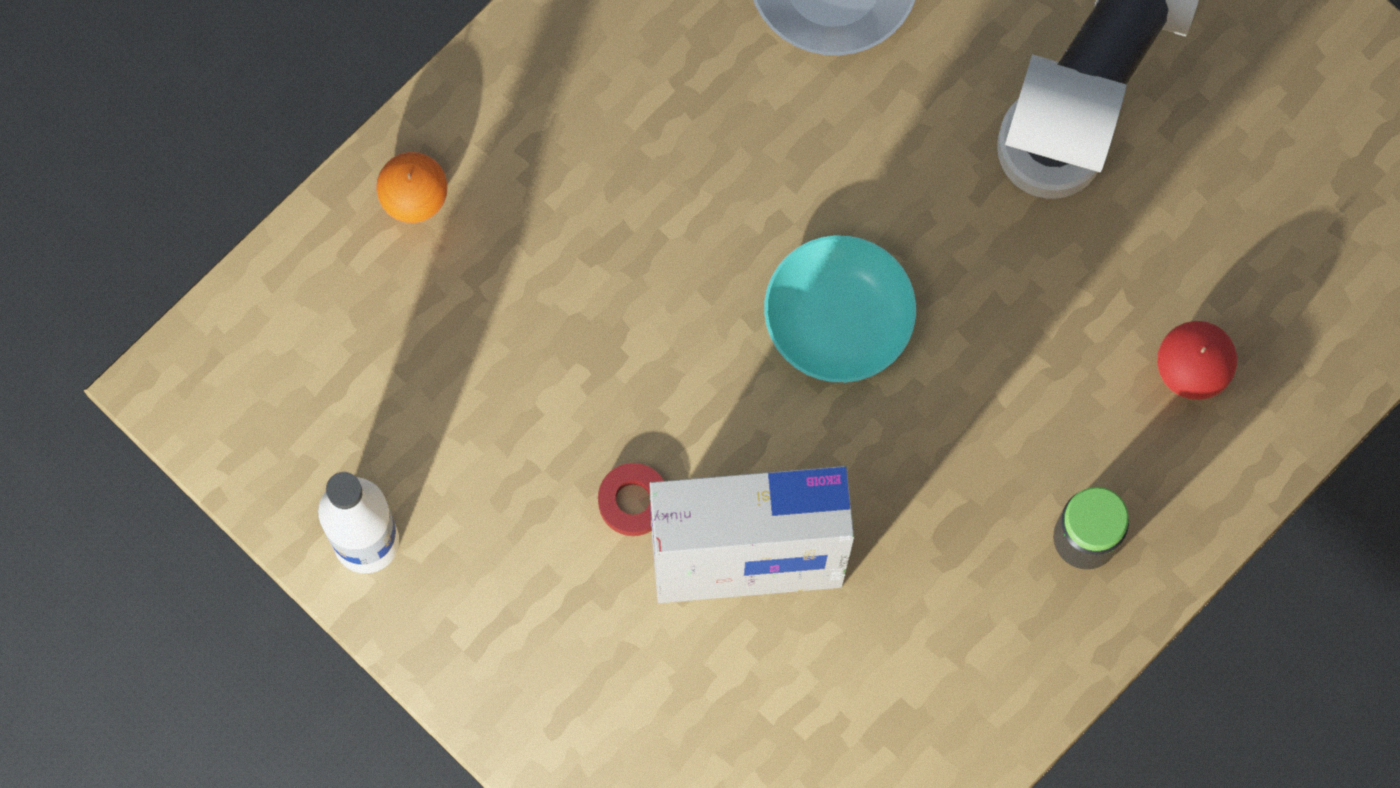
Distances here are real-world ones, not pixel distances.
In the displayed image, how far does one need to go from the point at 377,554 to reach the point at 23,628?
2.838 ft

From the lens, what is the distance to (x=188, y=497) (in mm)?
3979

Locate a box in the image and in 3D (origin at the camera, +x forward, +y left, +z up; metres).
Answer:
(751, 534), at (3.043, -0.044, -0.119)

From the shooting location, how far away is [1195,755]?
3919 mm

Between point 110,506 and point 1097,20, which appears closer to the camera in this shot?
point 1097,20

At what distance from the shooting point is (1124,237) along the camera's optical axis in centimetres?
335.7

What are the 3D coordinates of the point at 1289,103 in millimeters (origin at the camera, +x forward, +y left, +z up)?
(3388, -554, 273)

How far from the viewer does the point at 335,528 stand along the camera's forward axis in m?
3.130

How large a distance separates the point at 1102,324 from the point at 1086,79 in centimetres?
39.7

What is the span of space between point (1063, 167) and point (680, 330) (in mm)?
385

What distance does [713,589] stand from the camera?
3.230 metres

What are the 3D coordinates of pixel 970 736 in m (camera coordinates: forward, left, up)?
(3.248, -0.244, -0.309)

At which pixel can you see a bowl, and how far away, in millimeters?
(840, 308), 3335 millimeters

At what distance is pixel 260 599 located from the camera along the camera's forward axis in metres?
3.953

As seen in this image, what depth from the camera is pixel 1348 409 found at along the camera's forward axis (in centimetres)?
332.0

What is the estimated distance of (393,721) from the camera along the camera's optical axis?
3.923 m

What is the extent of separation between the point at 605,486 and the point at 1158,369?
1.716ft

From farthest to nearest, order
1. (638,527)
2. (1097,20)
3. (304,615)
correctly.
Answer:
(304,615), (638,527), (1097,20)
